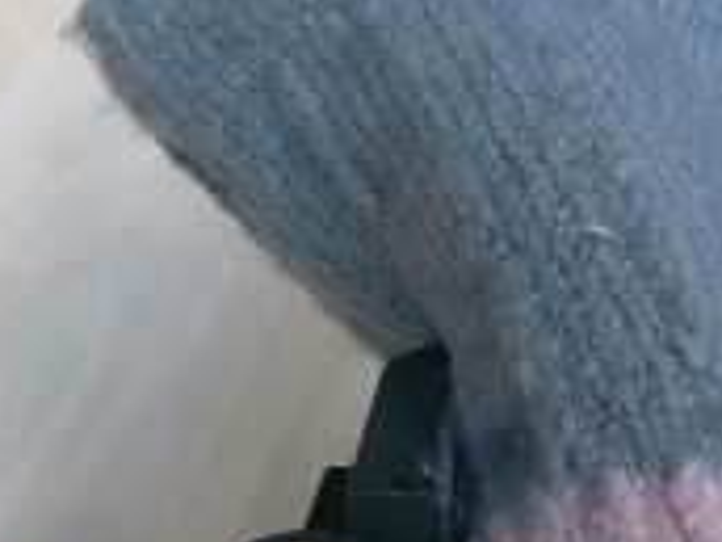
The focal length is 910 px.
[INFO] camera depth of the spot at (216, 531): 19.3 centimetres
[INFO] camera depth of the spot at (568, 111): 9.0 centimetres
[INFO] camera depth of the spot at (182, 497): 19.6 centimetres
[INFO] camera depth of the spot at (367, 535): 7.6 centimetres
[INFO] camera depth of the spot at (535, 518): 7.3 centimetres
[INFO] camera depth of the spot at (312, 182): 10.0 centimetres
